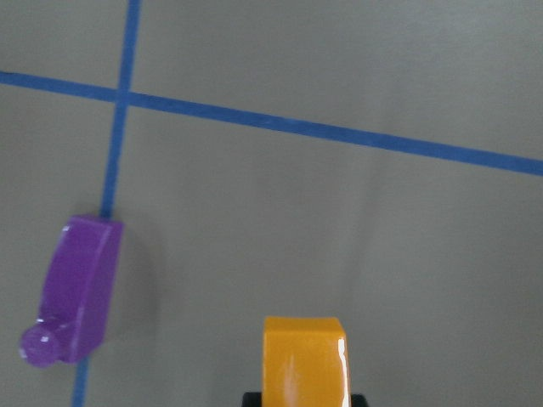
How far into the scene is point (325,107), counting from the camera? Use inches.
10.6
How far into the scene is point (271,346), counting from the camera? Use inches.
5.7
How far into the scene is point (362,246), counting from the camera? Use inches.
10.6
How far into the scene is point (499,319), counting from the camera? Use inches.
10.3
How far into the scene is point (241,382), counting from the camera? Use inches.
11.2
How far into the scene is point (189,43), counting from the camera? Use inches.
10.9
